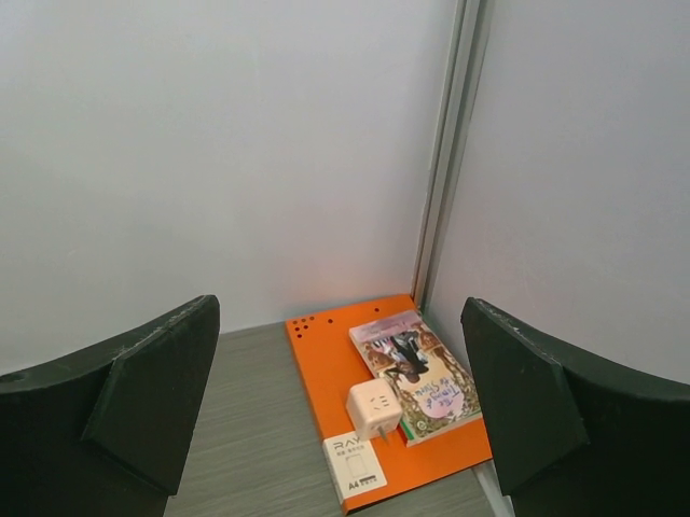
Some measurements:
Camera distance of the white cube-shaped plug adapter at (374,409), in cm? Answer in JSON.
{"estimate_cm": 55.0}

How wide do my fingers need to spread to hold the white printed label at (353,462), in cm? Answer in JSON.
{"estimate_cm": 6.2}

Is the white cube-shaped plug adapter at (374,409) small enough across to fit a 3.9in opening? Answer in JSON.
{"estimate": true}

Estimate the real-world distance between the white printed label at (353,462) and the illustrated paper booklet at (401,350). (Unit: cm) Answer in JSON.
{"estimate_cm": 18.2}

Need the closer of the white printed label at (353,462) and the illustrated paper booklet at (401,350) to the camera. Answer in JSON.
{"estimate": "white printed label"}

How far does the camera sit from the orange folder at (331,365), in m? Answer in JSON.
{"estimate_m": 0.660}

